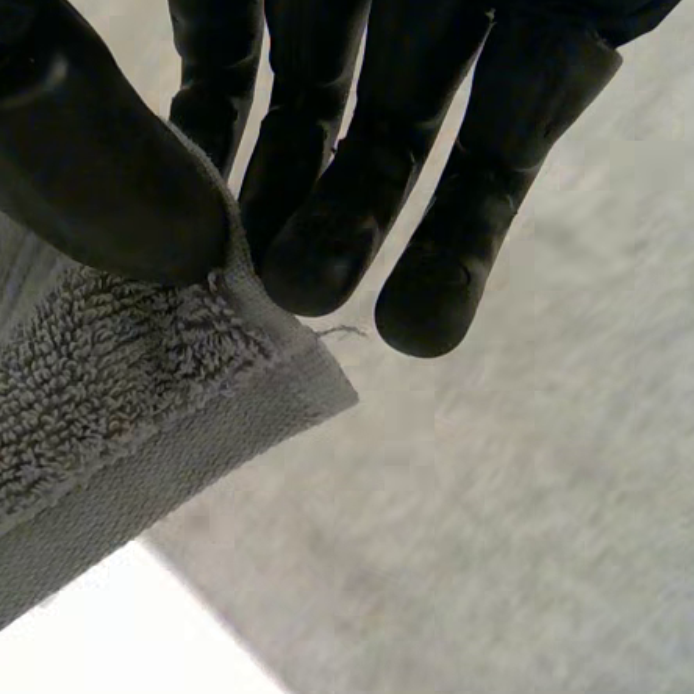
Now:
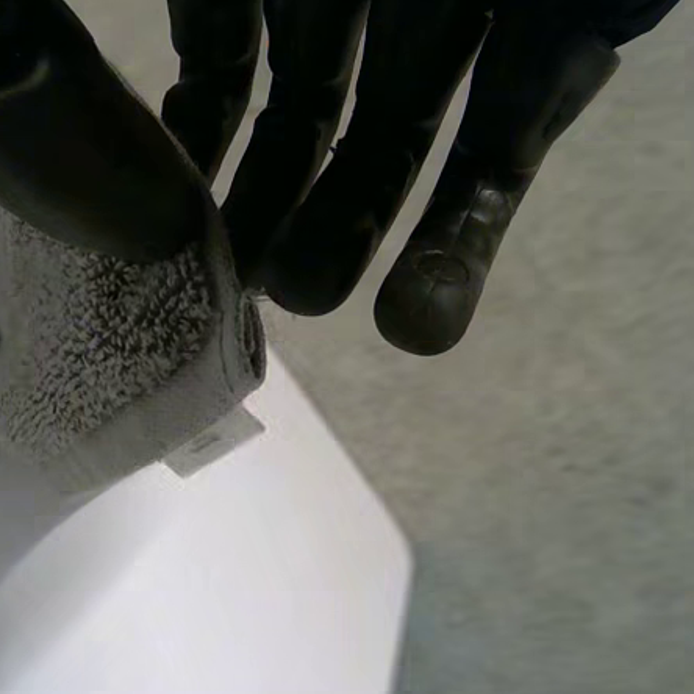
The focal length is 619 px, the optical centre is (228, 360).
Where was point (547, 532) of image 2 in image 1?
out of view
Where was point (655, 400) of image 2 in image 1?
[658, 640]
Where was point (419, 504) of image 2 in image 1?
out of view
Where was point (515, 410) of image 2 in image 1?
[513, 674]
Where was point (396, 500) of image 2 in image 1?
out of view
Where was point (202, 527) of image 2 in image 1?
out of view
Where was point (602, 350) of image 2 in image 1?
[580, 592]
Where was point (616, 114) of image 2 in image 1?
[508, 361]
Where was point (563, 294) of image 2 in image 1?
[519, 539]
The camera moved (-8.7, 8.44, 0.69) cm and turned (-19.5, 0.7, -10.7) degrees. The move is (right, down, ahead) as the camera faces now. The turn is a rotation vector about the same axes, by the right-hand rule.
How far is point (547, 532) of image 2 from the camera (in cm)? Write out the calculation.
Same point in image 1: out of view, so can't triangulate
Depth ~ 71.6 cm
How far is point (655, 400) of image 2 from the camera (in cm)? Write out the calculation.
Same point in image 1: (658, 640)
Lens distortion: small
Corrected for the turn = (658, 640) rotated by (19.5, -0.7, 10.7) degrees = (569, 476)
Disparity in x = 569 - 655 = -86 px
Pixels from centre = 569 - 228 = 341 px
Depth = (focal length * move right - pixels from centre * move ahead) / disparity = (619 * (-8.7) - 341 * 0.69) / (-86) = (-5385.3 - 235.29) / (-86) = -5620.59 / (-86) = 65.4 cm
